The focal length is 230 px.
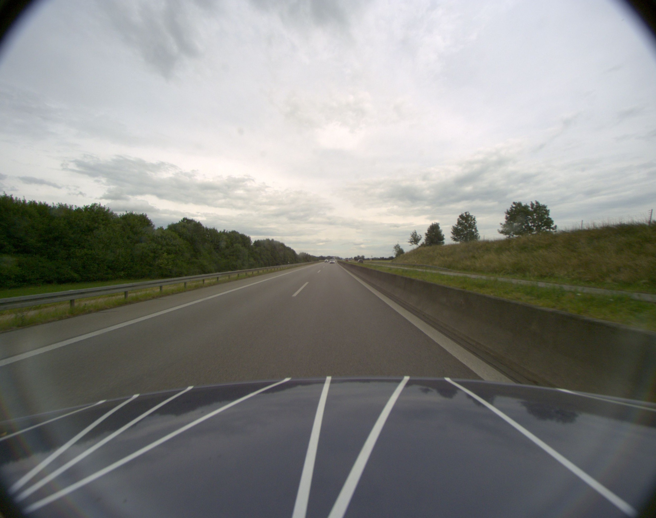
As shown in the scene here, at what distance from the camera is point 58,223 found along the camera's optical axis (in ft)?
131

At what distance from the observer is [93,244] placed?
1635 inches

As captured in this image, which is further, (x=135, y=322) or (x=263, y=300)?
(x=263, y=300)

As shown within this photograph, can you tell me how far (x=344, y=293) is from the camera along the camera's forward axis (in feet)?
35.3

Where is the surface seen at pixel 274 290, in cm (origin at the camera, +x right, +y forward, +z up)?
(-297, 1254, -160)

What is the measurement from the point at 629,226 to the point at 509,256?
9130 mm

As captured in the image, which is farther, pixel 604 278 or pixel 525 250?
pixel 525 250

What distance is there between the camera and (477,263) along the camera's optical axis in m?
32.1

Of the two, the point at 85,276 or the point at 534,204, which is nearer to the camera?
the point at 534,204

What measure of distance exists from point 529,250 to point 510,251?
11.0 ft

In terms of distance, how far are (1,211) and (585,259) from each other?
237 feet

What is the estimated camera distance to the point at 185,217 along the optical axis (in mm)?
77453

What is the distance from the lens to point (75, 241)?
42.7 metres

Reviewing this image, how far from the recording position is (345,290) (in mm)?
11855

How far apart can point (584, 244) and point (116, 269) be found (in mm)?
67751

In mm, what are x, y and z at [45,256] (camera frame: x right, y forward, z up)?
(-47227, 38395, 903)

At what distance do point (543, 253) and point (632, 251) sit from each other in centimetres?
646

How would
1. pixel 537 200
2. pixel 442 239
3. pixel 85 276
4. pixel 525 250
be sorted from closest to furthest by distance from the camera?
pixel 525 250, pixel 537 200, pixel 85 276, pixel 442 239

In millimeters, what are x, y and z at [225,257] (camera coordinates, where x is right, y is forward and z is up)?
(-33798, 75051, 1457)

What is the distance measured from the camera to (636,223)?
20025 millimetres

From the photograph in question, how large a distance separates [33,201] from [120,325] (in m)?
60.1

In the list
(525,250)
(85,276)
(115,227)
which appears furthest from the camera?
(115,227)

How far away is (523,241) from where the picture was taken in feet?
94.9
